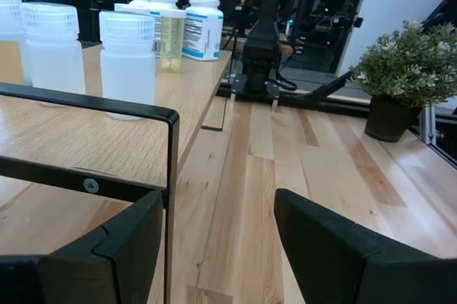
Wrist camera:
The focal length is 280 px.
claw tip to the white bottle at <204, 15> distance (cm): 31.5
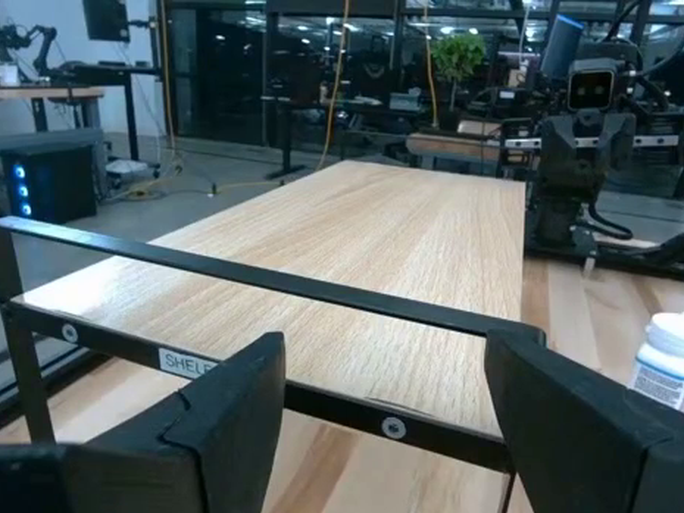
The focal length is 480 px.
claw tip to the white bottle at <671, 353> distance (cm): 32.8
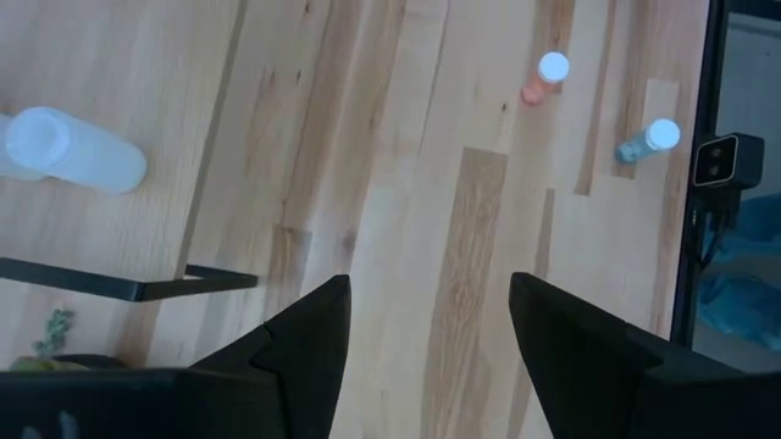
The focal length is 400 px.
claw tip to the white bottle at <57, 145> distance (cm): 19.9
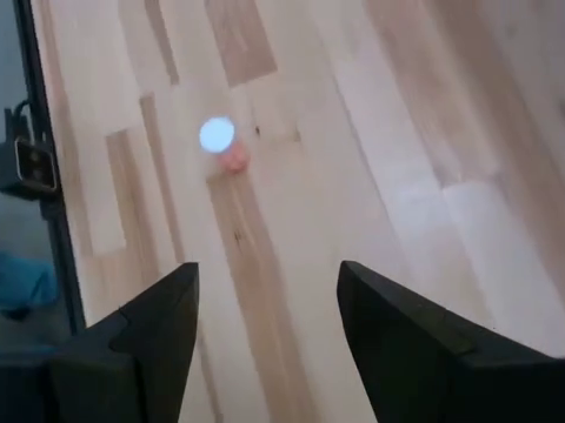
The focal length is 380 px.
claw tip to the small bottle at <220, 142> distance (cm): 18.2
